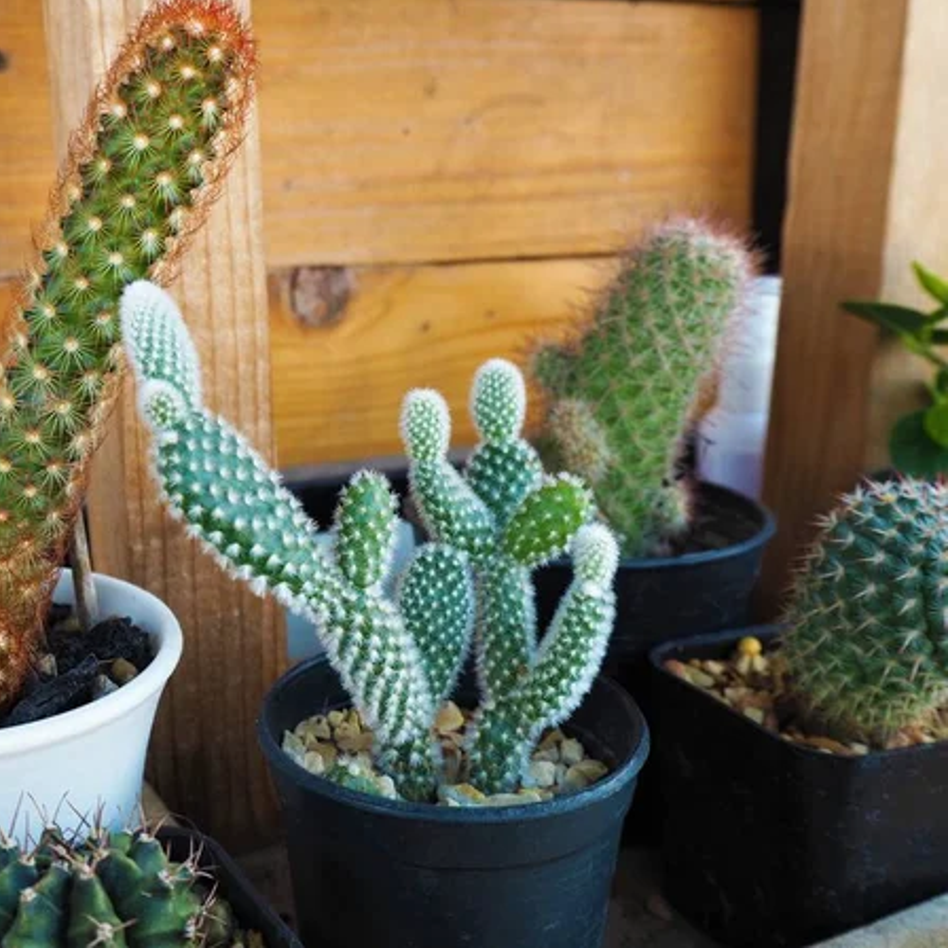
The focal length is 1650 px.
For this image, determine the depth of the black plastic pot at (680, 582). Give it in centimeters. Answer: Depth: 48.0 centimetres.
The spot at (722, 147) closer than the spot at (868, 544)? Answer: No.
Quick one: depth of the spot at (168, 568) in centimeters? Answer: About 45.1 centimetres from the camera.
Along the viewing direction, how far away is the spot at (845, 430) in centimeters? Answer: Somewhere near 56.2 centimetres.
Next, the distance between the black plastic pot at (680, 582) and the spot at (722, 147). Give it in centimeters. Answer: 23.3 centimetres
